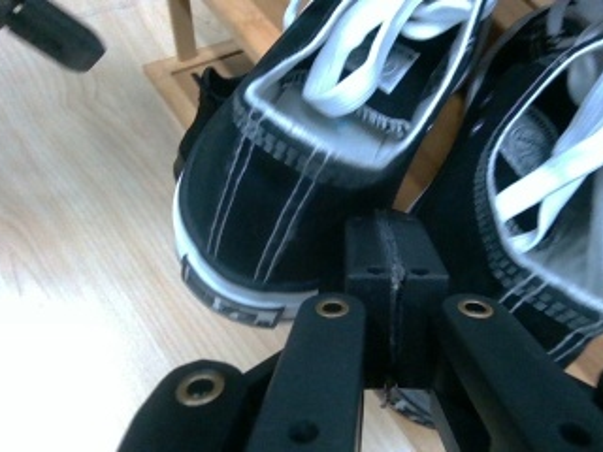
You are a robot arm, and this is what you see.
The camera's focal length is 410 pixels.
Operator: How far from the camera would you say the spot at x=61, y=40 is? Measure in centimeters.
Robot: The spot at x=61, y=40 has a depth from the camera of 23.3 cm.
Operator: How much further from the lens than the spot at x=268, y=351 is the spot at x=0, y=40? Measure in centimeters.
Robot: The extra depth of the spot at x=0, y=40 over the spot at x=268, y=351 is 10.5 cm.
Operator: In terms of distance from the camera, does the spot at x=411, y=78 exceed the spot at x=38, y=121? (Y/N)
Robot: N.
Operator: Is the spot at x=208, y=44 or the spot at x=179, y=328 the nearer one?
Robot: Measured from the camera, the closer of the spot at x=208, y=44 and the spot at x=179, y=328 is the spot at x=179, y=328.
